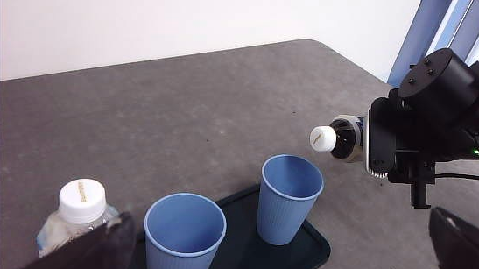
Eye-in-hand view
Q1. Would you say the bottle at (340, 138) is left or right of the gripper?
A1. right

Q2. The bottle at (340, 138): still ahead of the fingertips after they advance 810 mm in the direction they face? True or false?
A2. false

